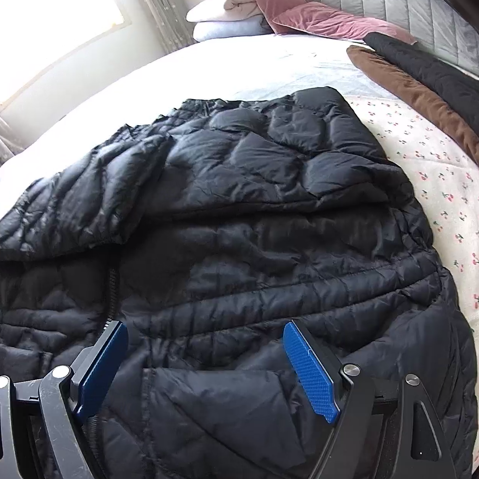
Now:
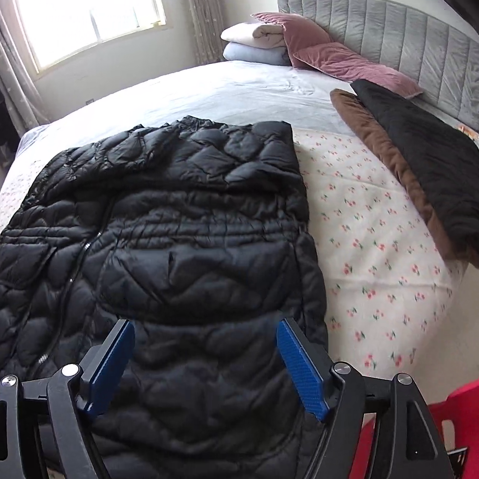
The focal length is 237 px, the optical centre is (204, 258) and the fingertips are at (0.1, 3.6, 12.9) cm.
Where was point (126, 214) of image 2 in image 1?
[147, 280]
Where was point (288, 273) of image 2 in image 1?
[457, 358]
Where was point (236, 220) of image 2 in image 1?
[351, 265]
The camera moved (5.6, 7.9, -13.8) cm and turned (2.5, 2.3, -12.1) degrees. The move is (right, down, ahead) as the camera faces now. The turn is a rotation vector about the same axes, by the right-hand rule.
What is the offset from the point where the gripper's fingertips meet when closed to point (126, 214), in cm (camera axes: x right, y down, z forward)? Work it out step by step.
In image 1: (147, 280)
Lens distortion: small
With the camera's turn undone = (147, 280) rotated by (-2.5, -2.3, 12.1) degrees = (132, 277)
Shift in y = 277 - 214 = 63 px
Pixels from centre = 277 - 258 = 19 px
Depth = (focal length * move down - pixels from centre * move ahead) / shift = (237 * 7.9 - 19 * (-13.8)) / 63 = (1872.3 - (-262.2)) / 63 = 2134.5 / 63 = 33.9 cm
Right of the camera ~ -11.8 cm
Down from the camera ~ -6.6 cm
Offset = (right, down, depth) - fingertips = (-11.8, -6.6, 33.9) - (0.1, 3.6, 12.9) = (-11.9, -10.2, 21.0) cm
Between the fingers? no
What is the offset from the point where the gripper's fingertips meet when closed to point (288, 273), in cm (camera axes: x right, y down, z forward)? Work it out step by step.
In image 1: (457, 358)
Lens distortion: too large to triangulate
Depth ~ 20.8 cm
Right of the camera ~ 7.7 cm
Down from the camera ~ 1.4 cm
Offset = (right, down, depth) - fingertips = (7.7, 1.4, 20.8) - (0.1, 3.6, 12.9) = (7.6, -2.2, 7.9) cm
Between the fingers? no
